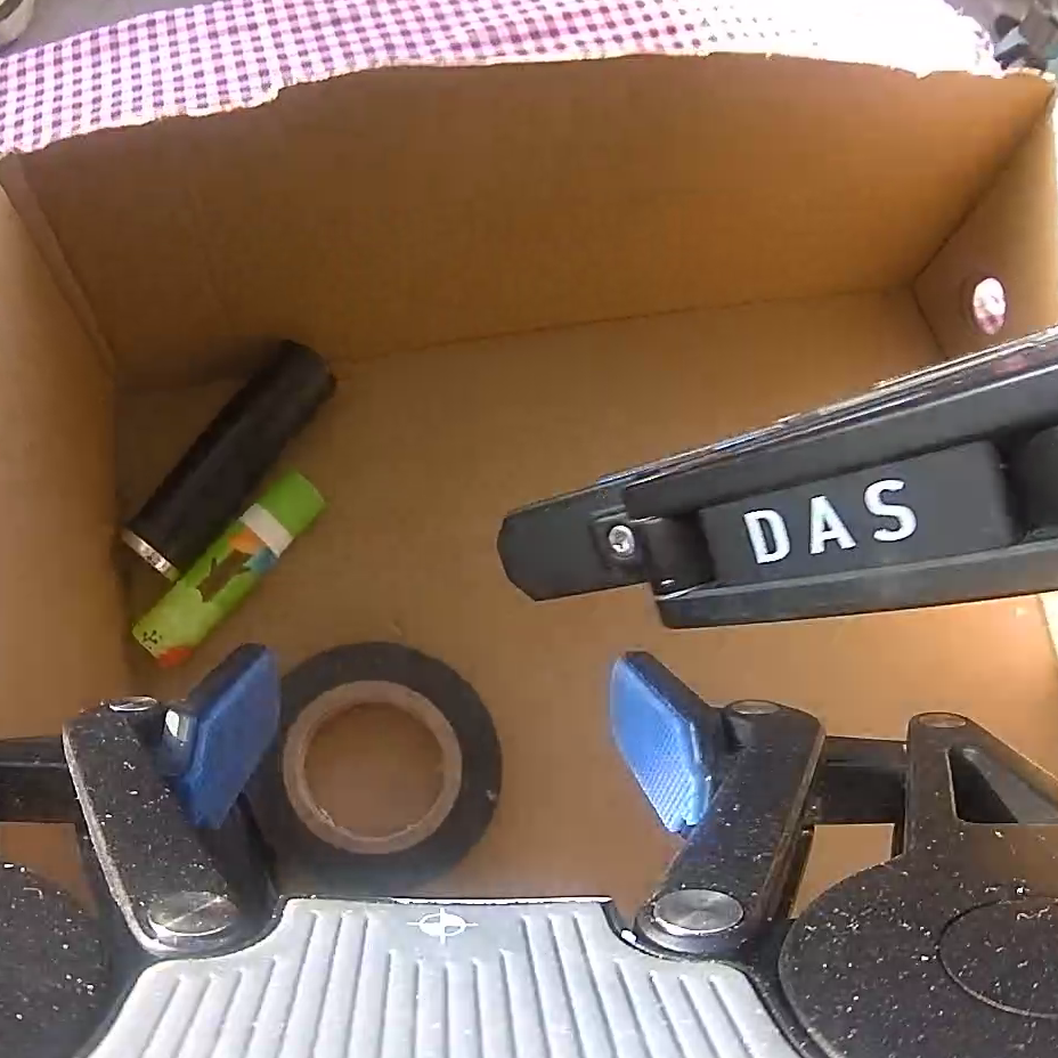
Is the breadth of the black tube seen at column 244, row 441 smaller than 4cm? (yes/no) Yes
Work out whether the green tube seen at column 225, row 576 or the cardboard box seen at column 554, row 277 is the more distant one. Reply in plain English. the cardboard box
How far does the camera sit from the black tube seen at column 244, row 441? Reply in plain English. Around 22.8cm.
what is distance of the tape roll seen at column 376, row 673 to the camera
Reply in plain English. The camera is 21.0cm from the tape roll seen at column 376, row 673.
